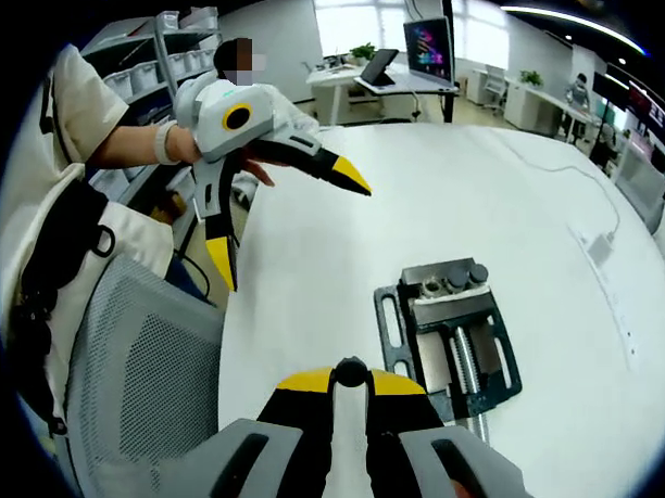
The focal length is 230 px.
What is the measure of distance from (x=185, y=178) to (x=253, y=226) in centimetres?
176.0

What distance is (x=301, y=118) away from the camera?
3.359ft

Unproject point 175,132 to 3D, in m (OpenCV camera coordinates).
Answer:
(-0.192, -0.143, 0.205)

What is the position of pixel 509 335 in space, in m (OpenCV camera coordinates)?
(0.190, 0.093, 0.182)

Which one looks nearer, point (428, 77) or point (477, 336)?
point (477, 336)

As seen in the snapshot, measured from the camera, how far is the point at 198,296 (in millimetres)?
322

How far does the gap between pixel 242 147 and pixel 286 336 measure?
20.4 cm

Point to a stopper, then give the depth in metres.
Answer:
[351,369], 0.113 metres

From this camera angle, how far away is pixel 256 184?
81.6cm

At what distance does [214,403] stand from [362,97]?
4264 mm

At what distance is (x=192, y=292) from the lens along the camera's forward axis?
310 mm

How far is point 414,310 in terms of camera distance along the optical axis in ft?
0.60

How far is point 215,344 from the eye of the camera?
24.8 cm

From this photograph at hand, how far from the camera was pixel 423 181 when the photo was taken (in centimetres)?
36.6

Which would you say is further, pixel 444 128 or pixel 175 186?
pixel 175 186

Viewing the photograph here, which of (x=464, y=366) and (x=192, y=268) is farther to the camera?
(x=192, y=268)

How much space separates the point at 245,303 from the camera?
26.5 cm

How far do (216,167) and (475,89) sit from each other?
4603 mm
